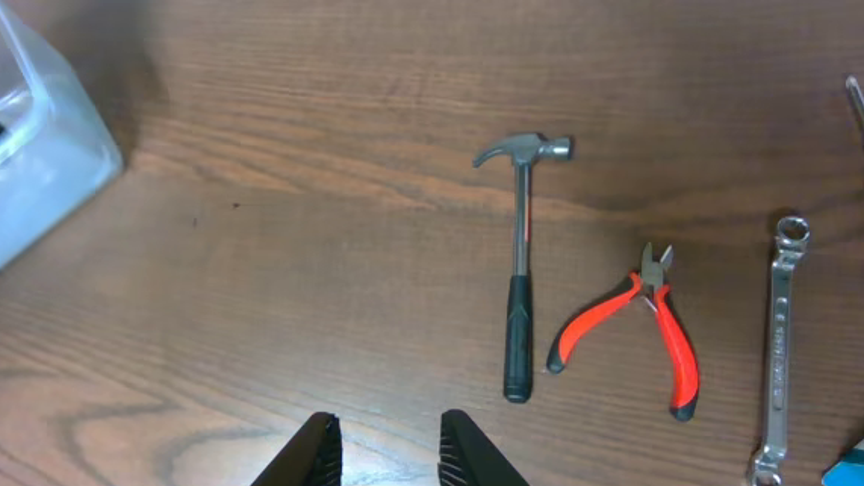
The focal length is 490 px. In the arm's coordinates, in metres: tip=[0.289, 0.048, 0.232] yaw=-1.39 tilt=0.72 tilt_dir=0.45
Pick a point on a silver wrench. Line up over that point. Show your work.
Silver wrench: at (764, 476)
Spot straight below the gripper: (464, 416)
Offset right in the picture ≈ 0.169 m
Offset up in the picture ≈ -0.031 m
Picture right, in the arm's axes = (cos(yaw), sin(yaw)) = (cos(-1.39), sin(-1.39)) = (0.180, -0.984)
Picture up, in the arm's axes = (-sin(yaw), cos(yaw)) = (0.984, 0.180)
Move = offset right * picture right + offset up * picture up = 0.169 * (0.180, -0.984) + (-0.031) * (0.984, 0.180) = (0.000, -0.172) m
New position = tip + move = (0.289, 0.048) + (0.000, -0.172) = (0.289, -0.124) m
Length of the move = sqrt(0.000^2 + (-0.172)^2) = 0.172 m
Lined up to begin with (within 0.02 m)? 0.172 >= 0.02, so no
